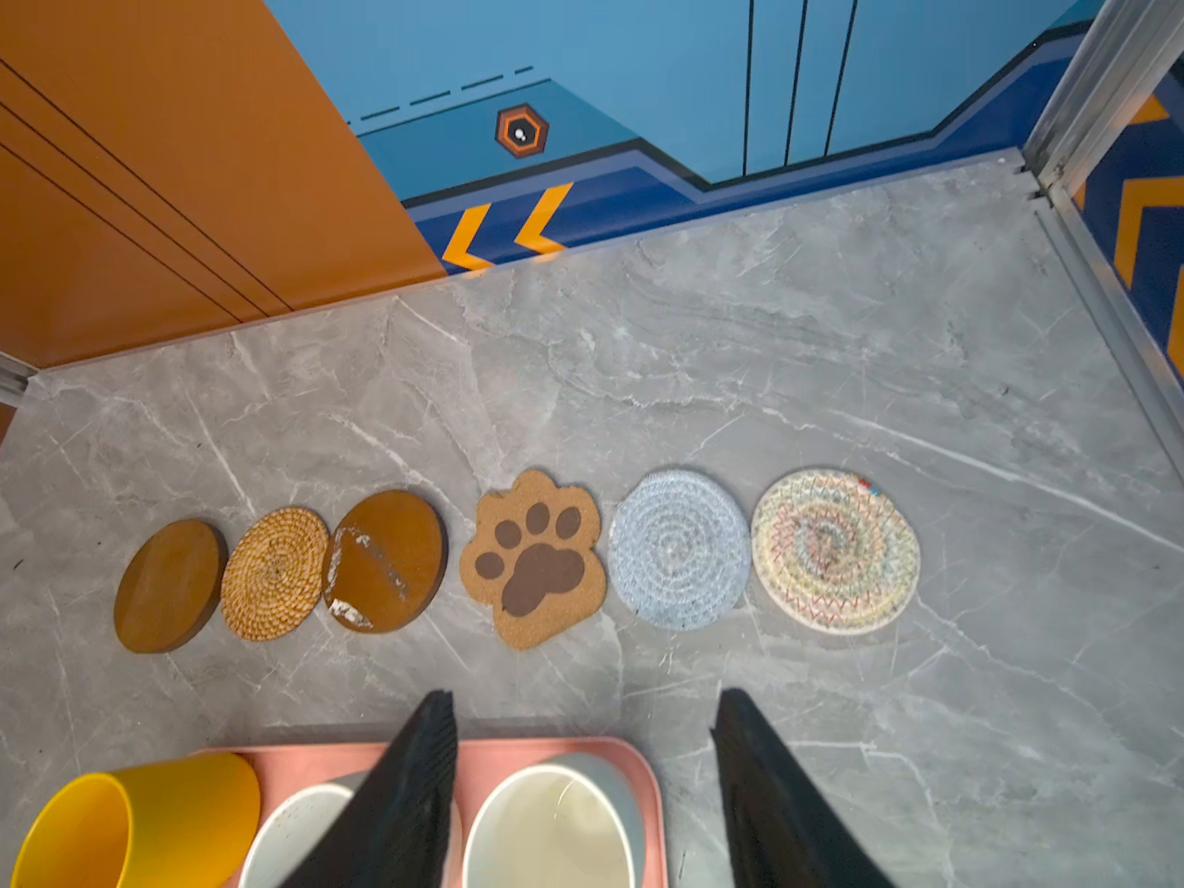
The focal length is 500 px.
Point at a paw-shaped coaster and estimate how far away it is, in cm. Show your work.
Pixel: (533, 571)
Endpoints: (499, 493), (575, 623)
Span in pixels = √((575 - 499)² + (623 - 493)²) = 151 px
True span ≈ 11.5 cm
Depth = focal length × true span / span in pixels = 500 × 11.5 / 151 = 38.1 cm
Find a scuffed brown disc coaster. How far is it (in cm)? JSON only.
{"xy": [385, 562], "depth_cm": 40.7}
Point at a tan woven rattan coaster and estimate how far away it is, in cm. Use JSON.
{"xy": [272, 584], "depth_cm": 43.2}
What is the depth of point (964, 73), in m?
0.40
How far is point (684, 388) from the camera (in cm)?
41.8
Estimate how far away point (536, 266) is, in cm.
50.8
